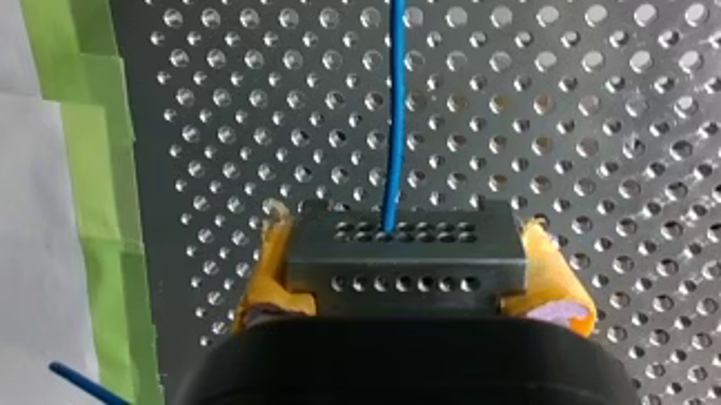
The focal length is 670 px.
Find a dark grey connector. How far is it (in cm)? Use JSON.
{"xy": [403, 263], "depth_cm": 11.3}
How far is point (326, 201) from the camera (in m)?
0.35
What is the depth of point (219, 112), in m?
0.34
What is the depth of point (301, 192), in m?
0.35
